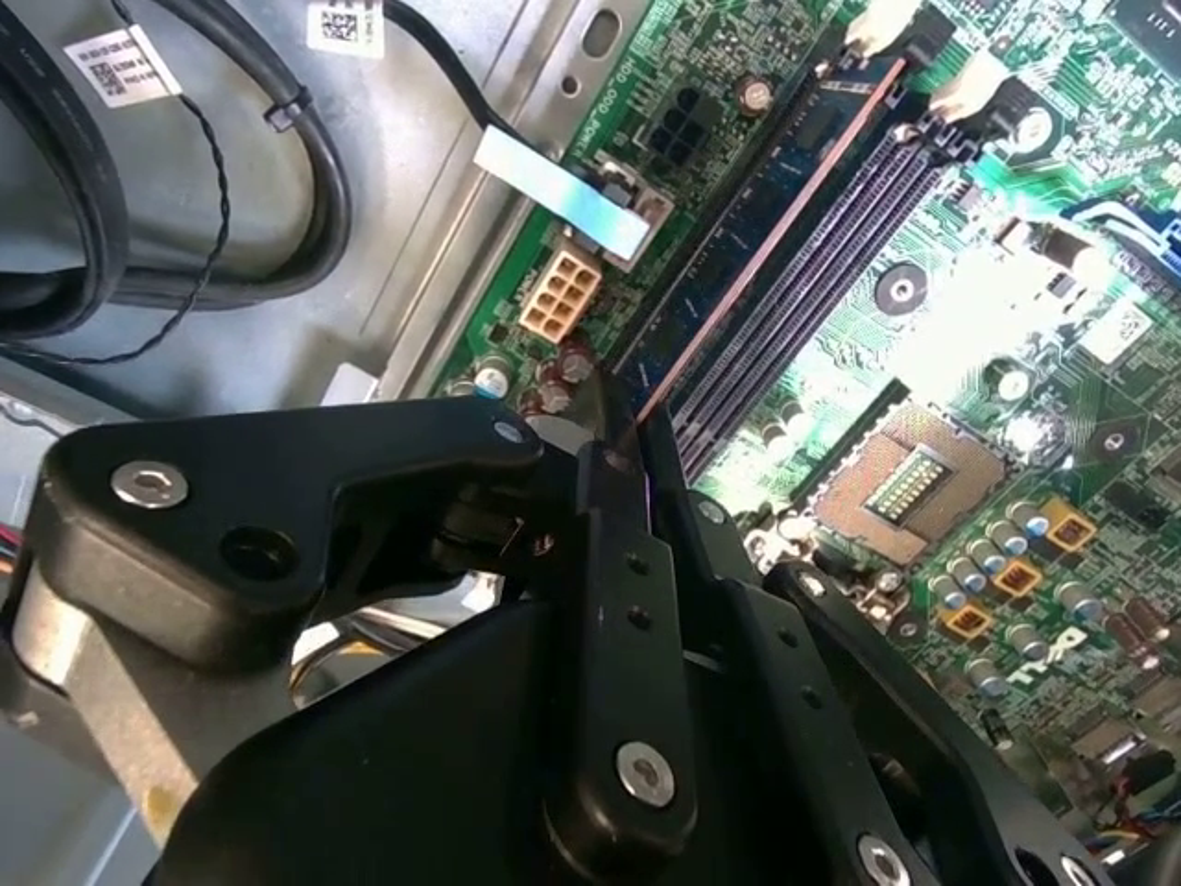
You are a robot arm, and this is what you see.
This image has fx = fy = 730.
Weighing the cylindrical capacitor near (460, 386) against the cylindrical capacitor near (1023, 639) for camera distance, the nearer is the cylindrical capacitor near (460, 386).
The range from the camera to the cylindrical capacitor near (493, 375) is 16.6 cm.
